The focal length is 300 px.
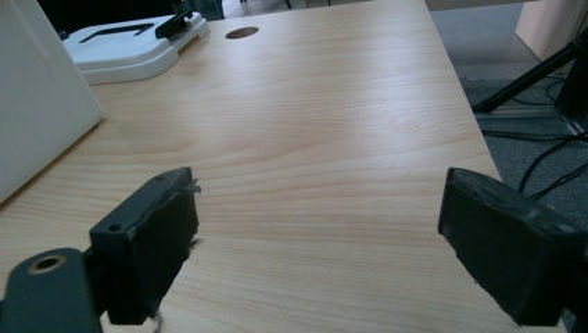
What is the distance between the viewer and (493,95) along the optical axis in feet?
3.749

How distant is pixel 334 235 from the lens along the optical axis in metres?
0.145

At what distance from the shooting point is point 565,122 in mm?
1063

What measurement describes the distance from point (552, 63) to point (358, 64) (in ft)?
3.490

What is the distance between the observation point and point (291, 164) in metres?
0.190

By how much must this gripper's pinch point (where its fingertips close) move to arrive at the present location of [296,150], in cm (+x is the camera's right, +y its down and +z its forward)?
(-0.7, -1.7, 8.8)

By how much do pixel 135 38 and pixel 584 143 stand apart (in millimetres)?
1296

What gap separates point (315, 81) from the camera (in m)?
0.273

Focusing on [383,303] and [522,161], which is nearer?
[383,303]

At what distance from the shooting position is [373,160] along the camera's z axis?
0.593ft

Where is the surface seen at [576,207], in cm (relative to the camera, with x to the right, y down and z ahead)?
(76.7, 11.2, 81.3)

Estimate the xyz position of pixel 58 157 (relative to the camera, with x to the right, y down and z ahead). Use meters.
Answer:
(-0.193, -0.007, 0.247)

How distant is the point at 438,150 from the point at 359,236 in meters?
0.078

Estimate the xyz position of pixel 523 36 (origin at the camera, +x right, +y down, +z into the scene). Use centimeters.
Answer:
(111.5, -62.7, 144.9)

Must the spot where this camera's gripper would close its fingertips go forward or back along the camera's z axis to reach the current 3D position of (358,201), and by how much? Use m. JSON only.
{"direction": "forward", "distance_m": 0.046}

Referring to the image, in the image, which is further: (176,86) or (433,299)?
(176,86)

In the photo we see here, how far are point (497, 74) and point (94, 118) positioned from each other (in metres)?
1.518

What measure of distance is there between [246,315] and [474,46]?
1.829m

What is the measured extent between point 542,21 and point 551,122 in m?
0.559

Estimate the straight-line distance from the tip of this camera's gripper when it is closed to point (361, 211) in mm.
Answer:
51

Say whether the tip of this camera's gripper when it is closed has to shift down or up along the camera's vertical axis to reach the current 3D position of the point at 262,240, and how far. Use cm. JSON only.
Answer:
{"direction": "down", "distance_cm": 3.1}

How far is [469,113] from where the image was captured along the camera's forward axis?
201 mm

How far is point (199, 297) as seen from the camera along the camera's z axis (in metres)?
0.132

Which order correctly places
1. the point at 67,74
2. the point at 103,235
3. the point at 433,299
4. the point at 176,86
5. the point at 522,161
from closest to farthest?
the point at 103,235 < the point at 433,299 < the point at 67,74 < the point at 176,86 < the point at 522,161

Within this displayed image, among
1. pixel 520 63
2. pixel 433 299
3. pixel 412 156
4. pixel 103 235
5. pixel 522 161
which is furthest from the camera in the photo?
pixel 520 63

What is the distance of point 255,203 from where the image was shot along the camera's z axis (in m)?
0.170

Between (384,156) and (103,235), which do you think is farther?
(384,156)
